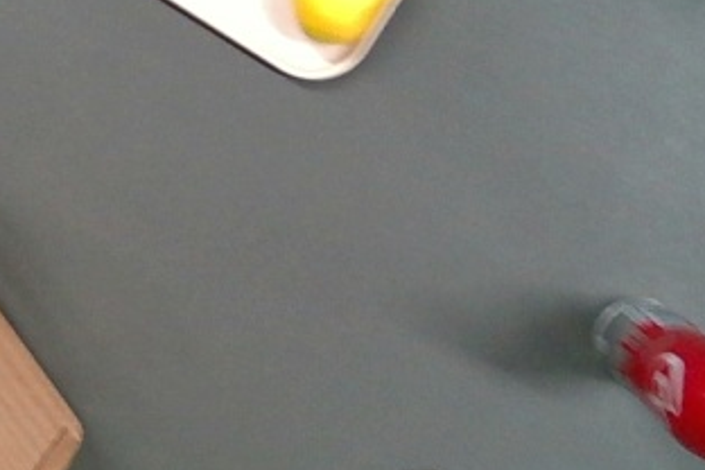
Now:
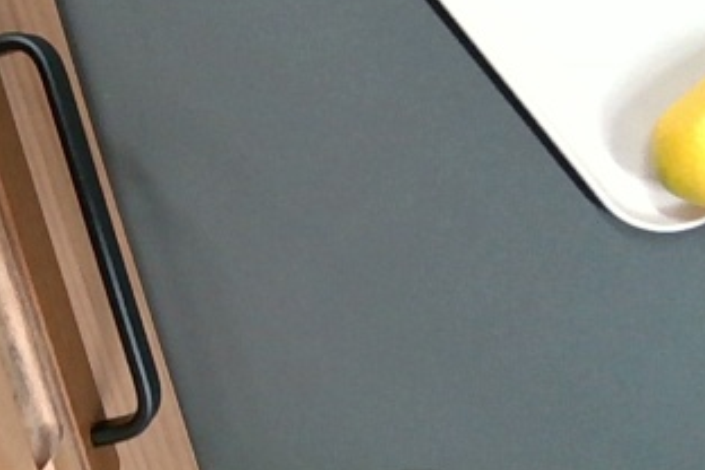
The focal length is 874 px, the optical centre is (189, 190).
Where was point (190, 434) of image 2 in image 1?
[48, 374]
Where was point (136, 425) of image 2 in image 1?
out of view
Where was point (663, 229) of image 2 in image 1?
[333, 73]
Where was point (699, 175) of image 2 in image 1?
[325, 19]
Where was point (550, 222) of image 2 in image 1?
[255, 100]
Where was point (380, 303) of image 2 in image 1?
[155, 211]
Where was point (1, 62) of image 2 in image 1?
out of view
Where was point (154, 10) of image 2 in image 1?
out of view
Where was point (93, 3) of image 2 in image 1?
out of view
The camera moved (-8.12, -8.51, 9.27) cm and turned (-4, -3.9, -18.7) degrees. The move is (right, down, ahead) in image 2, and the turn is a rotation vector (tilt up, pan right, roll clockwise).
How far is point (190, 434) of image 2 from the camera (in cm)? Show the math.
Match in image 1: (48, 374)
Lens distortion: small
Without the rotation = (48, 374) rotated by (4, 3.9, 18.7) degrees = (68, 267)
Disparity in y = 267 - 434 = -167 px
Pixels from centre = 267 - 190 = 77 px
Depth = (focal length * move down - pixels from centre * move ahead) / disparity = (874 * (-8.51) - 77 * 9.27) / (-167) = (-7437.74 - 713.79) / (-167) = -8151.53 / (-167) = 48.8 cm
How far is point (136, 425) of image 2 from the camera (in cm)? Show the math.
Match in image 1: out of view, so can't triangulate
Depth by eye ~ 34.5 cm
